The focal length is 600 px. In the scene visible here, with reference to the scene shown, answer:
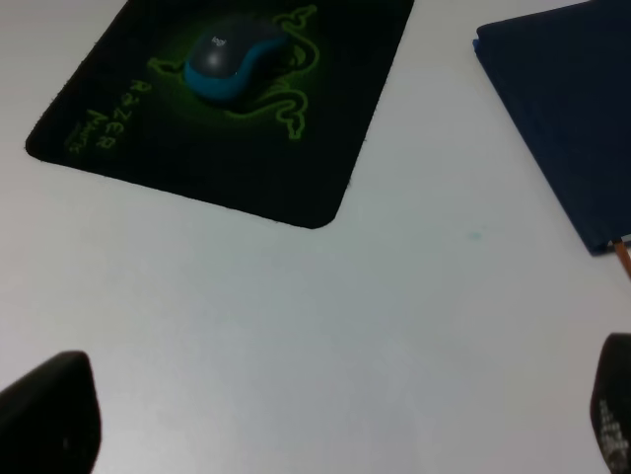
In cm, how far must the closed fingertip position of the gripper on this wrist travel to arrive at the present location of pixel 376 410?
23.2

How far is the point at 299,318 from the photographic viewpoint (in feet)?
1.232

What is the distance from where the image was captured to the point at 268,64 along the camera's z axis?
48.2 cm

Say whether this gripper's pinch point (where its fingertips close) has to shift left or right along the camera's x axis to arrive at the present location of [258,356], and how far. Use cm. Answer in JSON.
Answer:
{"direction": "left", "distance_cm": 4.1}

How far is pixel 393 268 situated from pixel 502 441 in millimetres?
121

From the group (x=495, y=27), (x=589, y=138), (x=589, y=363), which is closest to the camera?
(x=589, y=363)

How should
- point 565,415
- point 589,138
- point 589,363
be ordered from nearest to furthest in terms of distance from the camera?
point 565,415 → point 589,363 → point 589,138

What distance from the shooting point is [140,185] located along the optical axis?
434 mm

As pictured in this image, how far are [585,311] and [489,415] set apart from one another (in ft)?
0.302

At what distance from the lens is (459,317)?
37.1 centimetres

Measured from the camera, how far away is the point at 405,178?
1.404 ft

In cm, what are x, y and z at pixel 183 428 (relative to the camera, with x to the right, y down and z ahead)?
(-7.8, 10.7, 34.4)

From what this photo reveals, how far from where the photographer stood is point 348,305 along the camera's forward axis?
0.378 m

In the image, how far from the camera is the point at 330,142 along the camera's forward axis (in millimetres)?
446

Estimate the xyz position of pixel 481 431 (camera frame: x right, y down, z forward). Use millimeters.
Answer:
(90, 106, 336)

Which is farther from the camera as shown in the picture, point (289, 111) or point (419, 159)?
point (289, 111)

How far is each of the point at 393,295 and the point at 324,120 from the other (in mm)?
154

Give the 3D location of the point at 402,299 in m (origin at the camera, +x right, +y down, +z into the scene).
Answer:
(0.052, 0.037, 0.379)

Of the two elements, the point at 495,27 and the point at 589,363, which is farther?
the point at 495,27

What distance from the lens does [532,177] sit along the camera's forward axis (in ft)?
1.390

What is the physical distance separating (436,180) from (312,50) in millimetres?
162

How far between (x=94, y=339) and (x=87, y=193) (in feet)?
0.378

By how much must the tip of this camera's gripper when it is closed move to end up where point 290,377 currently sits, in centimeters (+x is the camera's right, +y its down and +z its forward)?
(-2.2, 5.1, 23.2)

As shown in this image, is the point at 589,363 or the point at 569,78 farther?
the point at 569,78

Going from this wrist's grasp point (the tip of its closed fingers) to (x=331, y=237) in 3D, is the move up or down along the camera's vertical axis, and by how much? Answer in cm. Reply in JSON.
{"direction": "up", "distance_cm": 3.2}

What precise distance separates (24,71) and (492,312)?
0.419 meters

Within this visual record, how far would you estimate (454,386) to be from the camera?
350mm
